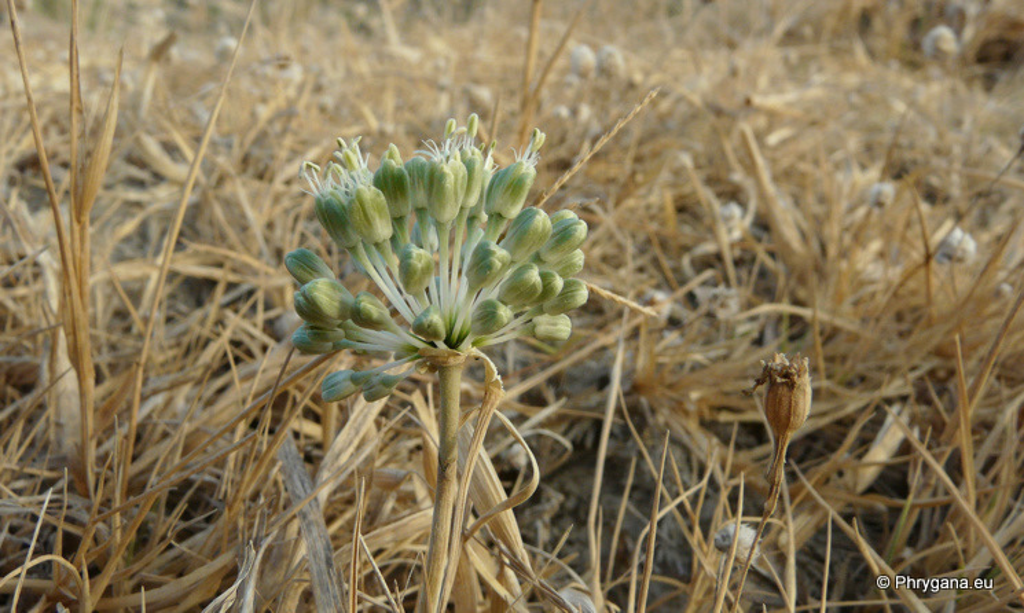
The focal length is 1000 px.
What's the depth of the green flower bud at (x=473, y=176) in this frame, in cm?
14.9 cm
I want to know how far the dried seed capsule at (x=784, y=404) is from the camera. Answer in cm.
15.0 cm
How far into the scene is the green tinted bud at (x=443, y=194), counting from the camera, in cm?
14.4 cm
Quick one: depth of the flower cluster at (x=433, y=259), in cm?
14.5 cm
